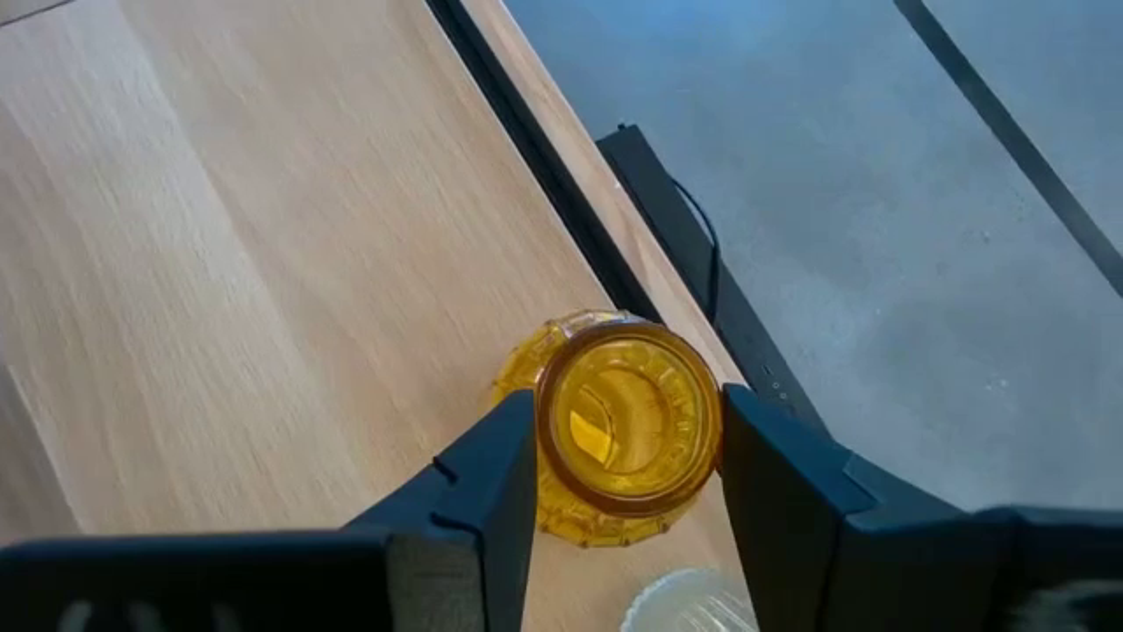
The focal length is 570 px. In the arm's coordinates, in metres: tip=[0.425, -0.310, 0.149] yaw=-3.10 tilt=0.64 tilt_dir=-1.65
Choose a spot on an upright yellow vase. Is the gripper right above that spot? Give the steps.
Upright yellow vase: pixel (618, 430)
Going straight down, the gripper lands at: (629, 413)
Offset right in the image ≈ -0.003 m
Offset up in the image ≈ -0.003 m
Image right, in the arm's axes = (cos(yaw), sin(yaw)) = (cos(-3.10), sin(-3.10)) = (-0.999, -0.042)
Image up, in the arm's axes = (-sin(yaw), cos(yaw)) = (0.042, -0.999)
Move = offset right × image right + offset up × image up = -0.003 × (-0.999, -0.042) + (-0.003) × (0.042, -0.999) = (0.003, 0.003) m
New position = tip + move = (0.425, -0.310) + (0.003, 0.003) = (0.428, -0.307) m
Distance to move = √(0.003² + 0.003²) = 0.004 m
Lined up (within 0.02 m)? 0.004 < 0.02, so yes
